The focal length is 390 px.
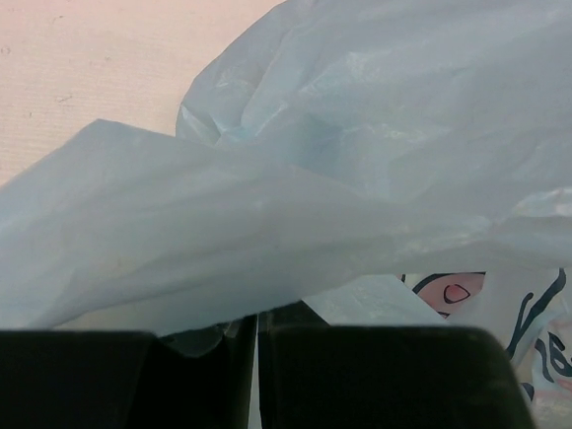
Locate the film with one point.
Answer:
(288, 198)

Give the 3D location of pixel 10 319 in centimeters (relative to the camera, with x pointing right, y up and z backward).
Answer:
(-14.0, -5.3, -18.9)

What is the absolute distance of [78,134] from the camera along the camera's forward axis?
0.728 feet

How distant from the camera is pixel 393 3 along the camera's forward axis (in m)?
0.278

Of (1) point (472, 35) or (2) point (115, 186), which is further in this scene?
(1) point (472, 35)

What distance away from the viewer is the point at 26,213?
21.3 centimetres

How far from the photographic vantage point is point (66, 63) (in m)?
0.239

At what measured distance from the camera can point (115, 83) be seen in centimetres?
24.7

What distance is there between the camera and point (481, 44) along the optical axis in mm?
272

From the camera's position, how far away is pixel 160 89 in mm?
258

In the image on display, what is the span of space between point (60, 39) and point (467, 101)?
27.2 cm

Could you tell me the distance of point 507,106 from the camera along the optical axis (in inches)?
10.56

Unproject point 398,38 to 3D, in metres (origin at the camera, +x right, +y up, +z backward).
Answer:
(0.077, 0.120, -0.267)

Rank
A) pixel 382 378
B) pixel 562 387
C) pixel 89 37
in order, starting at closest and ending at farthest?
1. pixel 382 378
2. pixel 562 387
3. pixel 89 37

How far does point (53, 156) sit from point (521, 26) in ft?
1.052

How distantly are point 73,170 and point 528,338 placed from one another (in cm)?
27.3

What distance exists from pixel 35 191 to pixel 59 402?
0.223 metres

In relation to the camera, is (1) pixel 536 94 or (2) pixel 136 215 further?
(1) pixel 536 94
